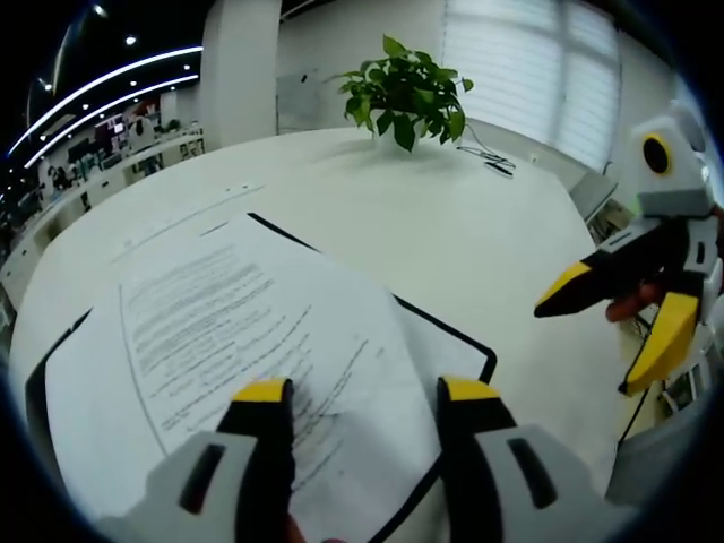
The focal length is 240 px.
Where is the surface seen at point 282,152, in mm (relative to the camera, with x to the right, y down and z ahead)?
(-237, -342, 593)

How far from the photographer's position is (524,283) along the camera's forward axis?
0.713ft

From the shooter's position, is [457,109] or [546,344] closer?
[546,344]

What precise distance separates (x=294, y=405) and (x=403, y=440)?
5.9cm

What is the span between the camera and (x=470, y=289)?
20.5 cm

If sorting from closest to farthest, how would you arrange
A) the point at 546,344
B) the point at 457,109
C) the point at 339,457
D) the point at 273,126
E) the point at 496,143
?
the point at 339,457
the point at 546,344
the point at 457,109
the point at 496,143
the point at 273,126

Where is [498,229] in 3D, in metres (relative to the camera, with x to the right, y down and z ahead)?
(0.196, -0.063, 0.309)

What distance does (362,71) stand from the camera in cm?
46.2

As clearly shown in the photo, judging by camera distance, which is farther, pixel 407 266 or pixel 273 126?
pixel 273 126

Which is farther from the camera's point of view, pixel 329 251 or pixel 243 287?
pixel 329 251

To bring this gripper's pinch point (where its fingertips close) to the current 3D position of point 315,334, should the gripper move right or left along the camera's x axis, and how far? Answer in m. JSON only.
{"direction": "left", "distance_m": 0.035}

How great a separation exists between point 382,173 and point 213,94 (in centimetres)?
253.8

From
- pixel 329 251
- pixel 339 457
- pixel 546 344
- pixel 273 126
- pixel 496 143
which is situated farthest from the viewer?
pixel 273 126

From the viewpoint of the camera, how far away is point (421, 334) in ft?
0.490

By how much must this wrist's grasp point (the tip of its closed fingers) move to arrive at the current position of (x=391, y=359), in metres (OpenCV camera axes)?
(0.012, -0.007, 0.018)

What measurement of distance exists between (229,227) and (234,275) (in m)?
0.096

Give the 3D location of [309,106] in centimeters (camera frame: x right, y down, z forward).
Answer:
(-70.6, -209.2, 244.6)

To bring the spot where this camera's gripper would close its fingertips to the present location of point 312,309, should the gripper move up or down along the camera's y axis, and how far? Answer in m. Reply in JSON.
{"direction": "up", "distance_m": 0.033}

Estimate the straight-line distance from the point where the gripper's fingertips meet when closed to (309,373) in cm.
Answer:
3.6

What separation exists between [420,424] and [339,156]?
585mm

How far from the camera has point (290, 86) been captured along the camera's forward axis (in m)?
2.383

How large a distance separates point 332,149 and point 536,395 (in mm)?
693

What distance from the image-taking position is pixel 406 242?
256 millimetres

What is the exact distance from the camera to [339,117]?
7.694 feet

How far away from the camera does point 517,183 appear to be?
22.71 inches

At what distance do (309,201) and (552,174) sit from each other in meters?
1.532

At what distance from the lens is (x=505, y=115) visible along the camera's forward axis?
1471mm
